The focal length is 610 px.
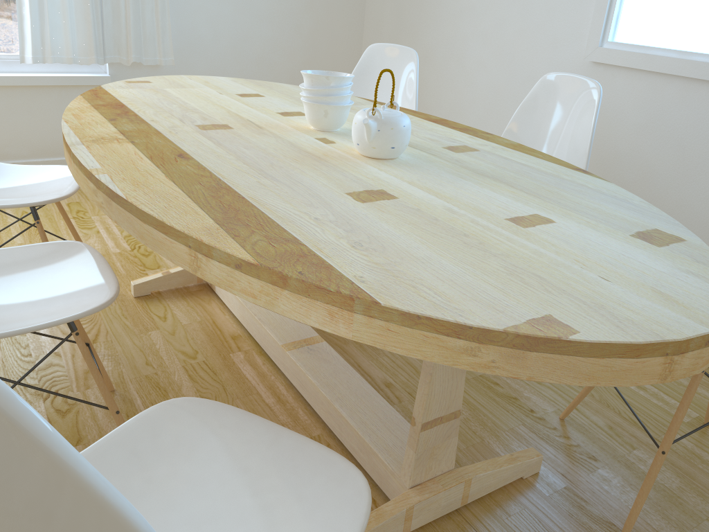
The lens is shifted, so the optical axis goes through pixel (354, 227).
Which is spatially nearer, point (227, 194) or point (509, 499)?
point (227, 194)

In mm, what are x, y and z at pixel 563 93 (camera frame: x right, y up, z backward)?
(729, 468, -2140)

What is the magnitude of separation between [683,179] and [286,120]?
1.69m

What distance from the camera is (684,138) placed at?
2.48 m

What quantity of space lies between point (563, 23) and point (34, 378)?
261 cm

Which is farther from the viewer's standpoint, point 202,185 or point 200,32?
point 200,32

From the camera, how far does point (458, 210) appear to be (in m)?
1.18

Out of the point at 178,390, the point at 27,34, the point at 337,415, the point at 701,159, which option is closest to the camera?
the point at 337,415

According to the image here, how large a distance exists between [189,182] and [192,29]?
8.98ft

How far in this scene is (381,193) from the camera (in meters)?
1.24

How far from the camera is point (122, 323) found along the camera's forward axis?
2.06 m

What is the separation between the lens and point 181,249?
0.99 metres

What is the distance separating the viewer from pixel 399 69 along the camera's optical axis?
269 cm

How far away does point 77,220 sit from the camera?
2.86 meters

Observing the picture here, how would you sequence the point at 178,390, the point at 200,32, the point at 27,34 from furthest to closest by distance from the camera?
the point at 200,32, the point at 27,34, the point at 178,390

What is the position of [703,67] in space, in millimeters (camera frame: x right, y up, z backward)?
(1329, 608, -2332)

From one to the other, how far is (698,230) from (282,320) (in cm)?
172

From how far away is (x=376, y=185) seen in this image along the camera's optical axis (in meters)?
1.29

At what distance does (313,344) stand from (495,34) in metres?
2.14

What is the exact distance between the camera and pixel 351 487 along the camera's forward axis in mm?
834

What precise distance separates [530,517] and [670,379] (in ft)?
2.57

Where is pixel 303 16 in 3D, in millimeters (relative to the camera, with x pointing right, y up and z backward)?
(-331, 1372, -3985)

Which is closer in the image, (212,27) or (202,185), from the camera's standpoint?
(202,185)
